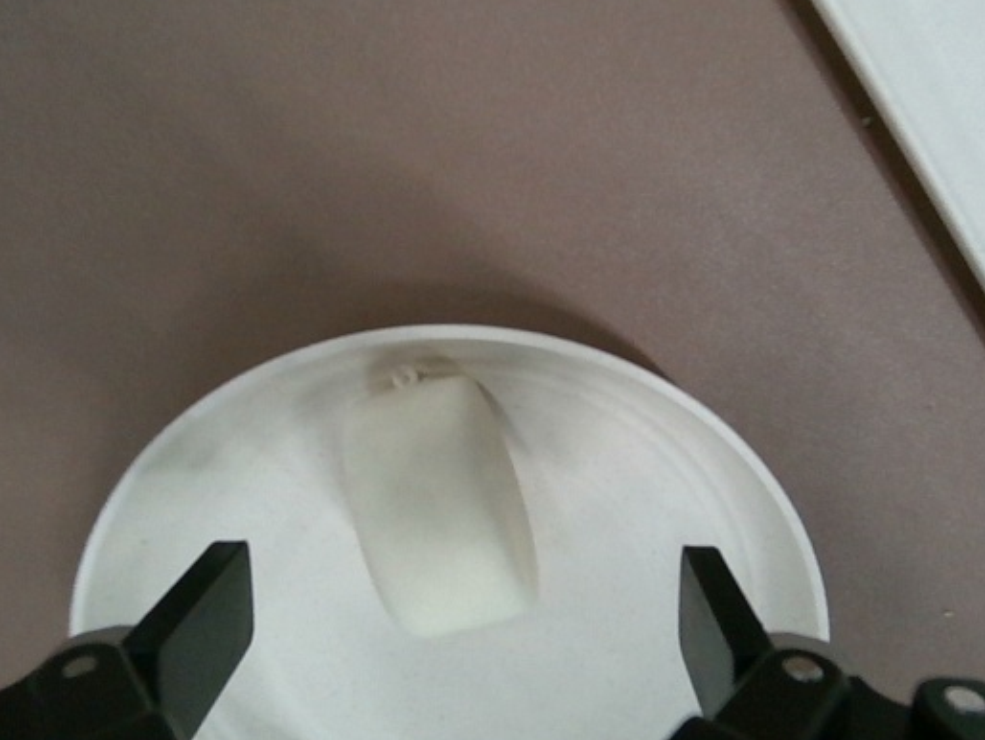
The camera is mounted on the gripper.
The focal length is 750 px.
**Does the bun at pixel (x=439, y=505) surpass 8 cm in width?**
No

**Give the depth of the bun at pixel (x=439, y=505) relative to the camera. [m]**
0.182 m

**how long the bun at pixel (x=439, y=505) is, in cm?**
6.9 cm

